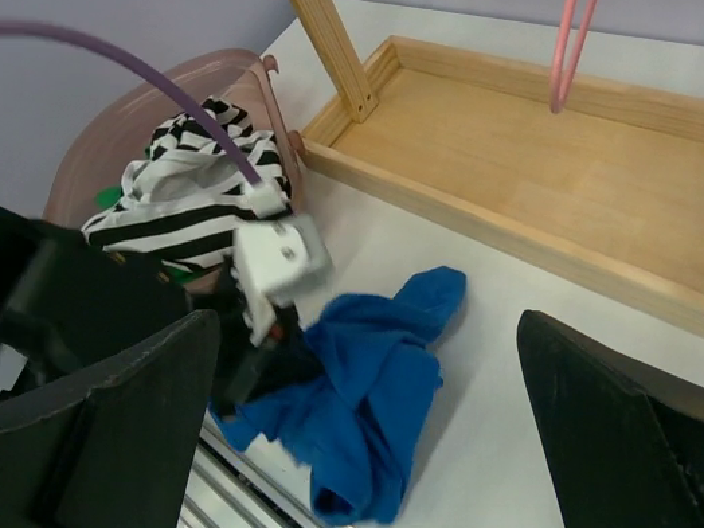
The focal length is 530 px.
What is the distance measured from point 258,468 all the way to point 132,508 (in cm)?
49.5

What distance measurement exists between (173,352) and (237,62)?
77.5cm

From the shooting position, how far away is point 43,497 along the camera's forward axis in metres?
0.07

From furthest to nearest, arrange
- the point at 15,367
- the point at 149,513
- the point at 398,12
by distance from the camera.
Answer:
the point at 398,12, the point at 15,367, the point at 149,513

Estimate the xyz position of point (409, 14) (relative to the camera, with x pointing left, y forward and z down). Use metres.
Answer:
(-0.098, 0.884, -0.428)

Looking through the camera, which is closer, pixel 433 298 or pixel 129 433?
pixel 129 433

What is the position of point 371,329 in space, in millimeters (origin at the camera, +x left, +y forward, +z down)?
(-17, 460, 57)

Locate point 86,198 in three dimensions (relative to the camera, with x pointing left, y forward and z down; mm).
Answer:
(388, 779, -97)

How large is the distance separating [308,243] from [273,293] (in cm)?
3.6

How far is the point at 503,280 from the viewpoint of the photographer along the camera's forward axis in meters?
0.57

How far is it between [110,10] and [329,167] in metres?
0.42

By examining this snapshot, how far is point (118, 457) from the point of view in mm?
93

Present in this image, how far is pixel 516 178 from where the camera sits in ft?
2.06

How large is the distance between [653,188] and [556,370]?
0.54 meters

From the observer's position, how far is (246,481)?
1.834 ft

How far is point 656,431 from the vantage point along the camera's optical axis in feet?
0.25

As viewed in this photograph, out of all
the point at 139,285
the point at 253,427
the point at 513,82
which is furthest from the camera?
the point at 513,82

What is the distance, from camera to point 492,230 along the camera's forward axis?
56.5 cm

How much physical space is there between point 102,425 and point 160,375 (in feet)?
0.07

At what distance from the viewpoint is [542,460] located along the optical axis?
46.8cm

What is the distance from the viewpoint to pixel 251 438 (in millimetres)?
467

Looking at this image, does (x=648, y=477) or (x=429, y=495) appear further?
(x=429, y=495)

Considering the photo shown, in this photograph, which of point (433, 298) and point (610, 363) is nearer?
point (610, 363)
